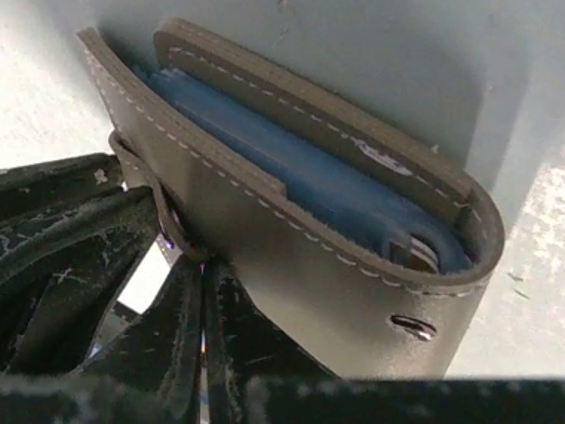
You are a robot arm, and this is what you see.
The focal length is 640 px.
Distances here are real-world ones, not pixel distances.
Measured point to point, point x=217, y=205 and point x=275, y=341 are 1.2 in apart.
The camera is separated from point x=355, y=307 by 4.0 in.
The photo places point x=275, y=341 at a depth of 3.7 in.
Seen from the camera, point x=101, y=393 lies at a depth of 1.3 in.
